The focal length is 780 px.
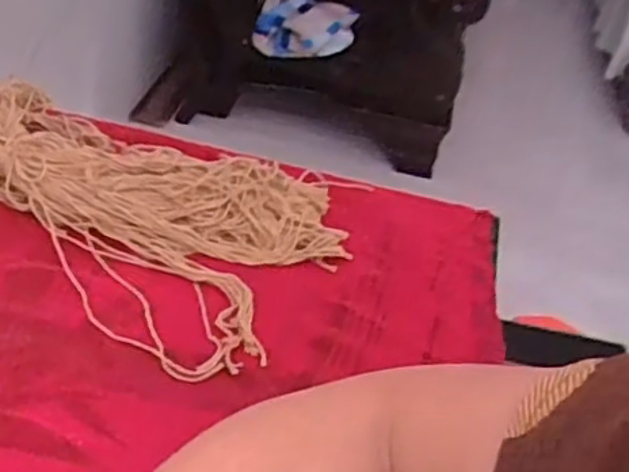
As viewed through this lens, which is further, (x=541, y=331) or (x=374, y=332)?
(x=541, y=331)

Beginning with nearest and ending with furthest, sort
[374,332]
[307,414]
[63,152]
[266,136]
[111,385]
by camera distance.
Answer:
[307,414] → [111,385] → [374,332] → [63,152] → [266,136]

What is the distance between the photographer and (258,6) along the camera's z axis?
191.5cm

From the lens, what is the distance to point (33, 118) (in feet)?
2.060

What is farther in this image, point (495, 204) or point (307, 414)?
point (495, 204)

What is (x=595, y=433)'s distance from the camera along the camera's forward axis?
28.7 cm

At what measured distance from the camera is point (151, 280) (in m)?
0.516

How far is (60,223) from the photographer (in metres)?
0.532

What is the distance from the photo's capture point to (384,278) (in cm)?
54.7

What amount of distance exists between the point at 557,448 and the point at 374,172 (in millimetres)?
1776

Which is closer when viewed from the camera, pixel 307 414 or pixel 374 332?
pixel 307 414

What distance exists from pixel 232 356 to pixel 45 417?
0.112 m

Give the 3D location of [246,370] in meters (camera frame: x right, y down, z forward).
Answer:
(-0.041, 0.081, 0.466)

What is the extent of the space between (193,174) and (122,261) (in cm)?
8.1

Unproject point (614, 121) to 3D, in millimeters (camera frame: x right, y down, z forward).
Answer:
(872, -333, 2319)

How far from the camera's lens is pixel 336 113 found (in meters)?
2.213

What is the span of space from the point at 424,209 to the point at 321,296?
13.3 centimetres

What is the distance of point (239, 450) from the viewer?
13.49 inches

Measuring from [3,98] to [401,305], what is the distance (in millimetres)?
331

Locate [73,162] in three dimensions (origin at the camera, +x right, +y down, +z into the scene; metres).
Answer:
(-0.172, -0.053, 0.554)

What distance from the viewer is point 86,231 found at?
20.92 inches

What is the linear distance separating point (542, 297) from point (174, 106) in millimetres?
1165

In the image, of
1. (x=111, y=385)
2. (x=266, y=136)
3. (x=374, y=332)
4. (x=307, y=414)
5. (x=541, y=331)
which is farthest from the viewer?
(x=266, y=136)
